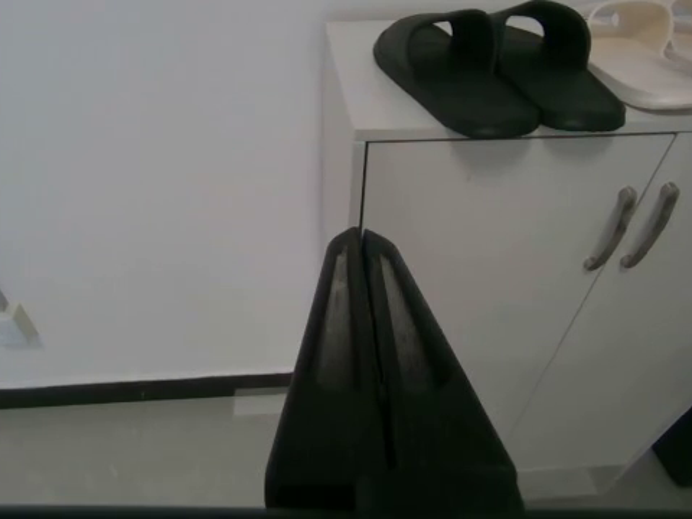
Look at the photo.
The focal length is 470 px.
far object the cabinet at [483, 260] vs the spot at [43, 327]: spot at [43, 327]
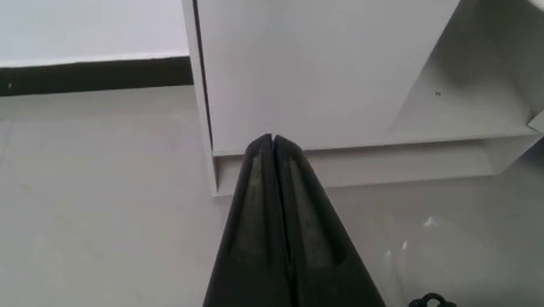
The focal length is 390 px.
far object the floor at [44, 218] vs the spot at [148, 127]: spot at [148, 127]
